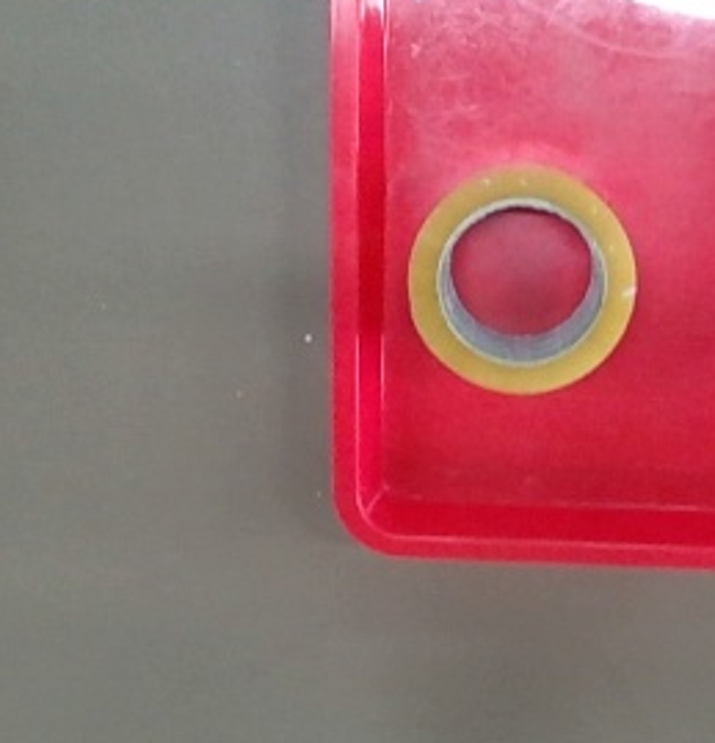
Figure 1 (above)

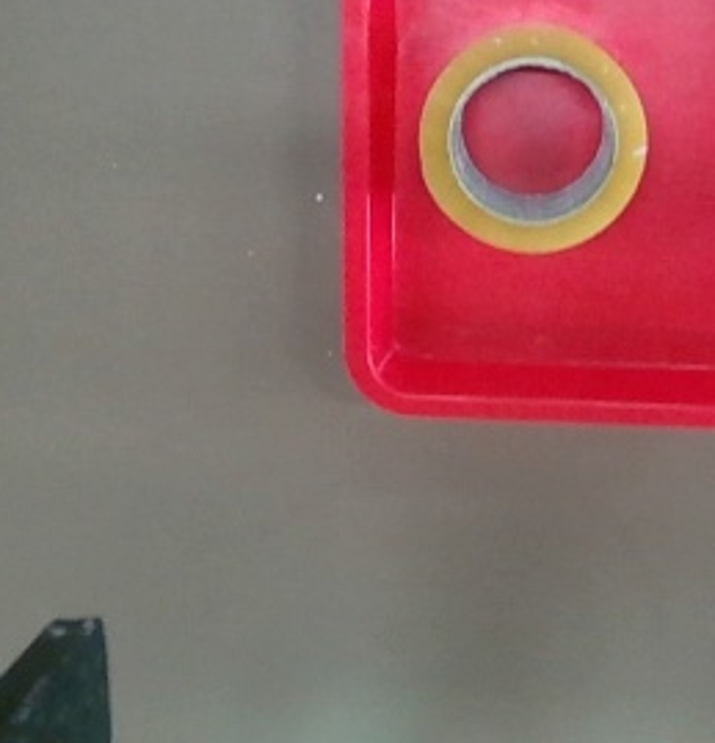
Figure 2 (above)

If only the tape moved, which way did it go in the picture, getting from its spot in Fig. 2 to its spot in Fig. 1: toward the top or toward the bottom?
toward the bottom

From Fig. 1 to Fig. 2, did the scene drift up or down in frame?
up

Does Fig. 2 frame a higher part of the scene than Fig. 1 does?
no

